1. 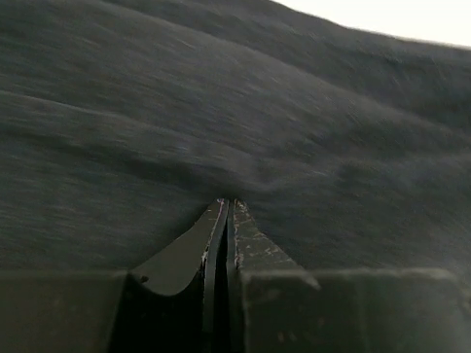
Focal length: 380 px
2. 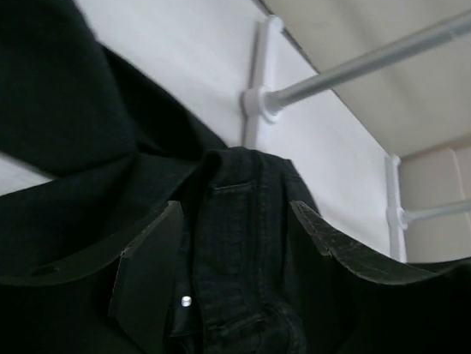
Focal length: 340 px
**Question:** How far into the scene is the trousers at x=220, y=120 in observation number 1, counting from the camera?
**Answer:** 16.0 cm

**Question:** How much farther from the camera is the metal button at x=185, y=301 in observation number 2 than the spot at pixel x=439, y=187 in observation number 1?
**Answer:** 10.5 cm

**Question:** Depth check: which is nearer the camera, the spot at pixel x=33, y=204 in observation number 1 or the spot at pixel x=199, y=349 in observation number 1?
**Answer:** The spot at pixel x=199, y=349 in observation number 1

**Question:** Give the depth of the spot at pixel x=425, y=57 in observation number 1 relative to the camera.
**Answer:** 20.4 cm

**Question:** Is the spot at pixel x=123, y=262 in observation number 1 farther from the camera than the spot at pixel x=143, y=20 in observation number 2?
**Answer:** Nope

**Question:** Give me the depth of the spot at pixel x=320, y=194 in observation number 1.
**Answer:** 16.6 cm

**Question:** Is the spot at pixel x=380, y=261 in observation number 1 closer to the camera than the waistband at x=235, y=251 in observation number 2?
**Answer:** Yep

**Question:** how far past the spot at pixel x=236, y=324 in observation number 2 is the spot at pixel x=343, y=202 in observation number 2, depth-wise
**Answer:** 33.2 cm

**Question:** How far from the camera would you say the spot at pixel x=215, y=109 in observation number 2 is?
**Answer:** 42.2 cm

